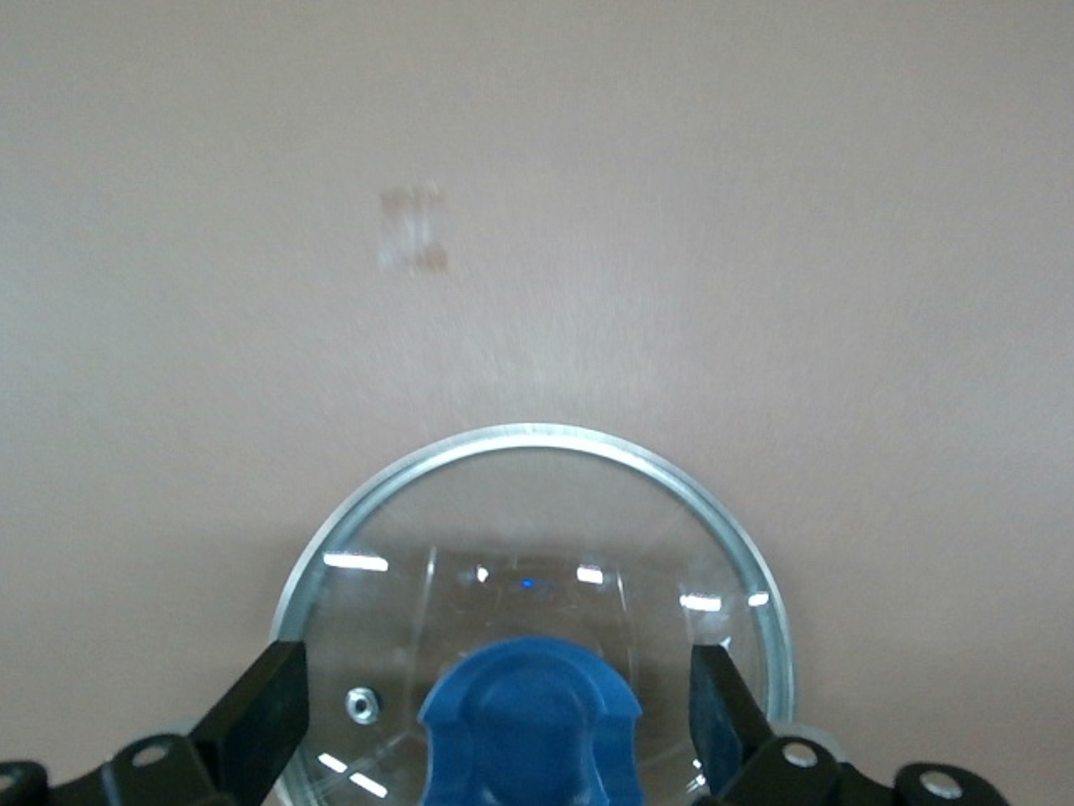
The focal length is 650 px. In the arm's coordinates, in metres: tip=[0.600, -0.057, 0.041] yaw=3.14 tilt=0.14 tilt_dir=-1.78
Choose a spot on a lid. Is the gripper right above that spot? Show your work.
Lid: at (500, 533)
Going straight down, the gripper lands at: (502, 648)
Offset right in the picture: about -0.001 m
Offset up in the picture: about 0.023 m
Picture right, in the arm's axes = (cos(yaw), sin(yaw)) = (cos(3.14), sin(3.14)) = (-1.000, 0.002)
Picture up, in the arm's axes = (-sin(yaw), cos(yaw)) = (-0.002, -1.000)
Move = offset right * picture right + offset up * picture up = -0.001 * (-1.000, 0.002) + 0.023 * (-0.002, -1.000) = (0.001, -0.023) m
New position = tip + move = (0.600, -0.057) + (0.001, -0.023) = (0.601, -0.080) m
Length of the move = sqrt(0.001^2 + (-0.023)^2) = 0.023 m
Lined up (within 0.02 m)? 0.023 >= 0.02, so no
